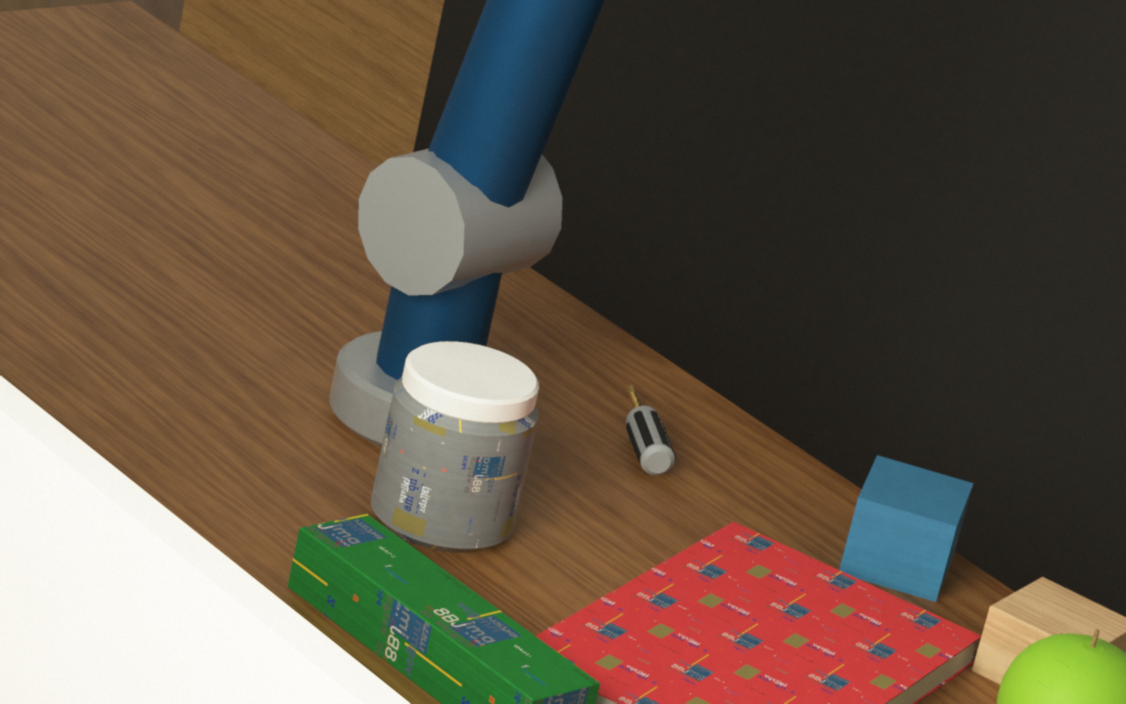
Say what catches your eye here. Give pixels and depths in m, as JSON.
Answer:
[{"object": "screwdriver", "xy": [648, 437], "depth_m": 2.519}, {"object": "block", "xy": [905, 528], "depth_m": 2.433}]

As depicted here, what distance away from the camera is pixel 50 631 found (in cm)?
194.6

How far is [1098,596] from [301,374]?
2.055ft

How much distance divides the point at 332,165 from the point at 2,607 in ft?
3.05

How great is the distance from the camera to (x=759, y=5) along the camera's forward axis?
9.953 ft

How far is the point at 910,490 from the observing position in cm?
245.6

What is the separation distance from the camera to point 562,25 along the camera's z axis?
237.2 centimetres

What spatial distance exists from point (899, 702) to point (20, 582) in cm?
56.3

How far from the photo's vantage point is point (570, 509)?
2457mm

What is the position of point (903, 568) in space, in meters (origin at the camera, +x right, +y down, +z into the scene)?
(0.199, 0.126, 2.442)

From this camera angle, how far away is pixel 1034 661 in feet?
7.39

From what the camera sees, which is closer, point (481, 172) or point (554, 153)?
point (481, 172)

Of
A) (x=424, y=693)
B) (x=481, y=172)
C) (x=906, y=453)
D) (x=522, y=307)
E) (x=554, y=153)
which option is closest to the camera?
(x=424, y=693)

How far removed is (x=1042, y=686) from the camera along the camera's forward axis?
7.346ft

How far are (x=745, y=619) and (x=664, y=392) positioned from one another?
329 mm

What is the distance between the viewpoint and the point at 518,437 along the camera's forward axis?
2354 mm

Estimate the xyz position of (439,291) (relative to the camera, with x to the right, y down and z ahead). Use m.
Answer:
(-0.072, -0.035, 2.438)

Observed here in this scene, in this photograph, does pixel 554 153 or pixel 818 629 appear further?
pixel 554 153
